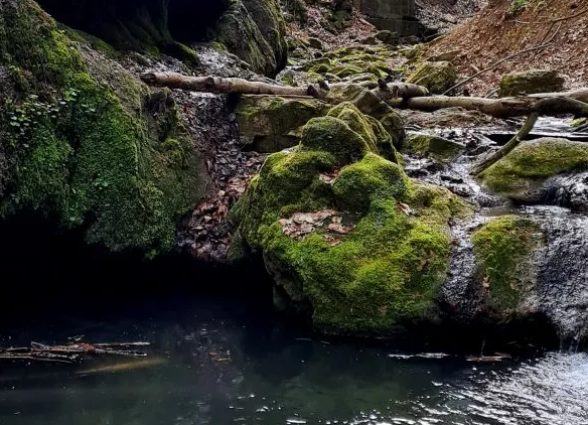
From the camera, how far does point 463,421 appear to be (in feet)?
18.7

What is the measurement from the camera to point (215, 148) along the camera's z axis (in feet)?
34.5

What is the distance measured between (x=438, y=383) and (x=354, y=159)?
330 centimetres

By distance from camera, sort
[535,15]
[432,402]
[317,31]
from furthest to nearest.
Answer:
[317,31] → [535,15] → [432,402]

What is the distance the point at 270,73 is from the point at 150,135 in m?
7.91

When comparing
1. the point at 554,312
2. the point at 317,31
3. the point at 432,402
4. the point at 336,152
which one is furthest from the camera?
the point at 317,31

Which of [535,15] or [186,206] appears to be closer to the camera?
[186,206]

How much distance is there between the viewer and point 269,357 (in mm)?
7213

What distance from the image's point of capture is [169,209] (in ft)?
29.8

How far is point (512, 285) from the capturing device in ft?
24.8

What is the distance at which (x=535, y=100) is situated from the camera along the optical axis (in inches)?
464

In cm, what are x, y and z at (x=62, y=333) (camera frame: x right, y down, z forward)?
(-240, 125, 751)

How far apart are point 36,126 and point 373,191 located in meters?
3.80

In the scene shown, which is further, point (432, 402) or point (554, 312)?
point (554, 312)

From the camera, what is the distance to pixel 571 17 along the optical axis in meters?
17.7

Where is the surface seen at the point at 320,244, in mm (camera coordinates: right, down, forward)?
(277, 330, 7989)

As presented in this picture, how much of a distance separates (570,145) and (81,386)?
668 cm

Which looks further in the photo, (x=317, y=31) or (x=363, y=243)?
(x=317, y=31)

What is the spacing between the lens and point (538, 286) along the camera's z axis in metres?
7.56

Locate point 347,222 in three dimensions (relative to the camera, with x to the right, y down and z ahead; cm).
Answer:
(59, 9, 827)

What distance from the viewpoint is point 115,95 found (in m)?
8.59

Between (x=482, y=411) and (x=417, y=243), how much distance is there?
2.32 metres

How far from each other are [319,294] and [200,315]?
5.27 feet
